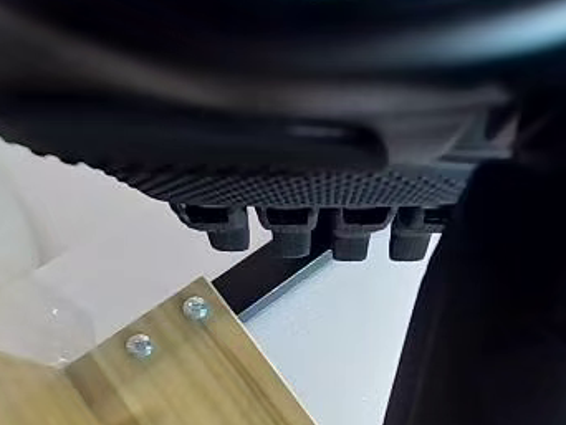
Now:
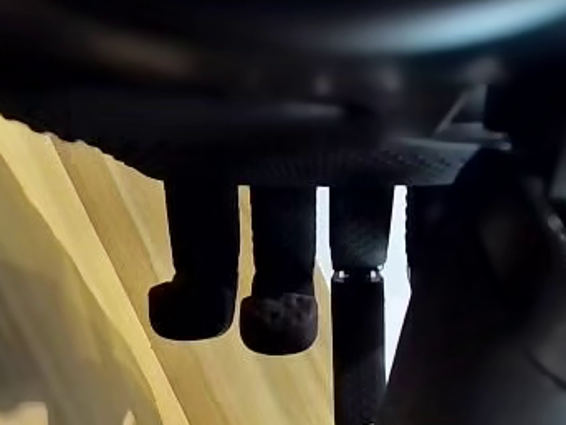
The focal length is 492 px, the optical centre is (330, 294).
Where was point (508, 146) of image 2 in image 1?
on the gripper
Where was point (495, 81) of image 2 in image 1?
on the gripper
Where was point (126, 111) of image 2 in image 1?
on the gripper
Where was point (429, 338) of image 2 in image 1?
on the gripper
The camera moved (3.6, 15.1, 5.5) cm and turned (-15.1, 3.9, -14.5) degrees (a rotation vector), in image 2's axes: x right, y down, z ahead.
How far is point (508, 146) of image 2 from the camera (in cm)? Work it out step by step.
In image 1: it moves with the camera, so can't triangulate
Estimated depth ~ 5.5 cm
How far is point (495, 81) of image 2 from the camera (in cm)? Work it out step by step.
In image 1: it moves with the camera, so can't triangulate
Estimated depth ~ 5.0 cm
